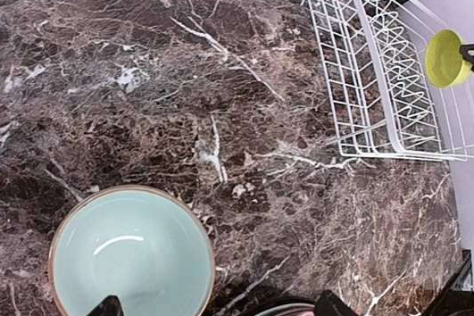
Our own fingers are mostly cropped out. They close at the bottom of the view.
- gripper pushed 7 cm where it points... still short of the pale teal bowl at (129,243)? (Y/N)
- Y
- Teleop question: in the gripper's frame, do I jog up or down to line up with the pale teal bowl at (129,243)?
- It's down.
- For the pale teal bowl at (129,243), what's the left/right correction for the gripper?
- That's 2.7 in to the left.
